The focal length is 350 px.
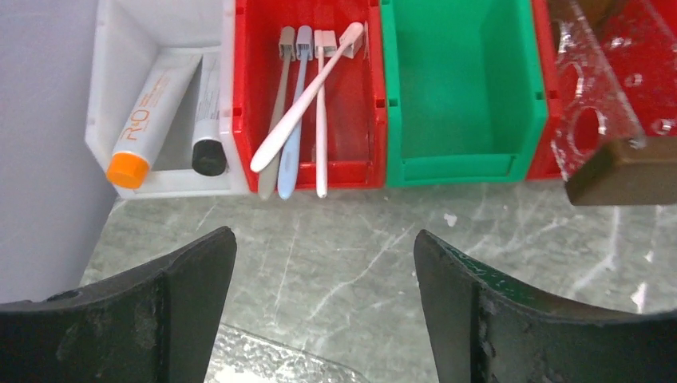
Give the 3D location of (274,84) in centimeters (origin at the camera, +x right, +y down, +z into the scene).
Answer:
(-6.2, -10.6, 33.4)

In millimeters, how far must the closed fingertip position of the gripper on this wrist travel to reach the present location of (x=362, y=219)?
182

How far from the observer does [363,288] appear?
1.042 ft

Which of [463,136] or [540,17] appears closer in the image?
[540,17]

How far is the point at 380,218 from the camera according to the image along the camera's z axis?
0.33m

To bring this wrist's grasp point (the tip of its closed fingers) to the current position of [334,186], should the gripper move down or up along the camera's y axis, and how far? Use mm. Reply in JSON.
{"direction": "up", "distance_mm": 24}

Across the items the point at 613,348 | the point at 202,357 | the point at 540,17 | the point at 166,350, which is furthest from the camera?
the point at 540,17

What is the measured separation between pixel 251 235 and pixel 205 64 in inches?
7.13

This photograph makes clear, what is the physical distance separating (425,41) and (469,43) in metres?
0.04

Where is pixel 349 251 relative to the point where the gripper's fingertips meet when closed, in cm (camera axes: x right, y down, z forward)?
(1.7, 3.7, 17.5)

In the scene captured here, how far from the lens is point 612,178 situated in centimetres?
21.5

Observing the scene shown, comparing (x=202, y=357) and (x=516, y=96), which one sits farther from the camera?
(x=516, y=96)

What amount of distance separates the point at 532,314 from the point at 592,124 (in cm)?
23.7

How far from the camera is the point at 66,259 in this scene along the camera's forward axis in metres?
0.34

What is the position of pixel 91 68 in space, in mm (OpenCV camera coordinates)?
(-223, -114, 308)

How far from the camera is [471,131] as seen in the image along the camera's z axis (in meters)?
0.33

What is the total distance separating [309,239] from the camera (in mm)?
328

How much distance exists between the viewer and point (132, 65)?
0.32 metres

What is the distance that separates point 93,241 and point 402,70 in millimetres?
356

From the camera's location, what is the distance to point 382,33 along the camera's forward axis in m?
0.27

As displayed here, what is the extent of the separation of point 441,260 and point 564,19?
0.865ft

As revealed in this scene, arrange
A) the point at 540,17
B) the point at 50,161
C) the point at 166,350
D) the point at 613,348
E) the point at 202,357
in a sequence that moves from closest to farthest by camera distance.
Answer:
the point at 613,348 < the point at 166,350 < the point at 202,357 < the point at 540,17 < the point at 50,161

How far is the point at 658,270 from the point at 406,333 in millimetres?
233

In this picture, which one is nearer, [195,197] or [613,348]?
[613,348]

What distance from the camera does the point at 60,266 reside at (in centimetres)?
33.3

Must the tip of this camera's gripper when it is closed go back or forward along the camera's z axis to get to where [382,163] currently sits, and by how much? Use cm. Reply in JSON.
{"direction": "forward", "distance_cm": 13.7}

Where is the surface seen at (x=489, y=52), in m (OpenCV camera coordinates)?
(0.145, -0.135, 0.325)
